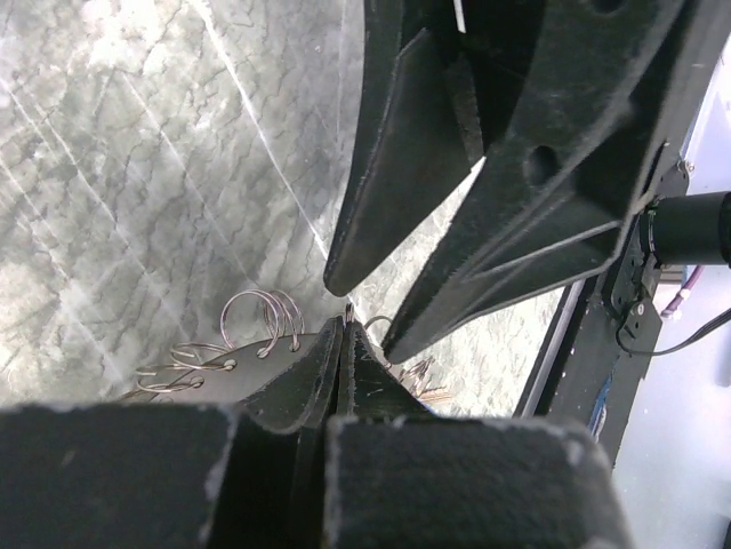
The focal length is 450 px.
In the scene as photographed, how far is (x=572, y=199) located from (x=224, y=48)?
15.8 centimetres

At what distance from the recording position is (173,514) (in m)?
0.029

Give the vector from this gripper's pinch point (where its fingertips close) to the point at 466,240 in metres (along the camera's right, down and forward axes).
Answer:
(0.032, -0.027, -0.036)

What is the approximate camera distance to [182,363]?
0.606ft

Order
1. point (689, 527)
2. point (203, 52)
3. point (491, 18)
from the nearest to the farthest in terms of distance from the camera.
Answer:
1. point (491, 18)
2. point (203, 52)
3. point (689, 527)

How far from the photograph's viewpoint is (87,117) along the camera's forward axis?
164mm

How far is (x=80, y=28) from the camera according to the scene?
16.2 cm

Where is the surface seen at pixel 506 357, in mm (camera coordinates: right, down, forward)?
(98, 55, 307)

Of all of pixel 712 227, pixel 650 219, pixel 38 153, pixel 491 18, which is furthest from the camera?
pixel 650 219

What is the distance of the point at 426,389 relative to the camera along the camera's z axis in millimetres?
264

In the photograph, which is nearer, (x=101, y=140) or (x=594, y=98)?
(x=594, y=98)

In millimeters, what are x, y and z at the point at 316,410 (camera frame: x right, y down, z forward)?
(-8, 23, 76)

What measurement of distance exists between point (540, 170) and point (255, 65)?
0.155 meters

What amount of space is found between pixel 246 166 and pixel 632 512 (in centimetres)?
45.6

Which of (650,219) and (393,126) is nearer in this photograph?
(393,126)

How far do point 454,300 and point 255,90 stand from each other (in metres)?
0.137

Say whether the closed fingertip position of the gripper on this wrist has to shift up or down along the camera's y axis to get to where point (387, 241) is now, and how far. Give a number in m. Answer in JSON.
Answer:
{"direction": "up", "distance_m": 0.031}

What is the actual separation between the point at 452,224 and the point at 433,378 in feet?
0.555

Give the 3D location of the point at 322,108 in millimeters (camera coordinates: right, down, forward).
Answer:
(-21, -84, 222)

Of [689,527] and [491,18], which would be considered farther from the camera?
[689,527]

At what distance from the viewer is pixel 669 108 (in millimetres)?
89

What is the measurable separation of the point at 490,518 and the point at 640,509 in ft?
1.674

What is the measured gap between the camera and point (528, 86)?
89 mm

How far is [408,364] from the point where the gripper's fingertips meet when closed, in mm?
116

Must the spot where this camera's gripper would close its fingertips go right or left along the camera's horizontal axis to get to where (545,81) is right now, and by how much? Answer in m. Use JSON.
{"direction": "right", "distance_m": 0.041}

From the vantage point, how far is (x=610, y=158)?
0.107 meters

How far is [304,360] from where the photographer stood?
4.15 inches
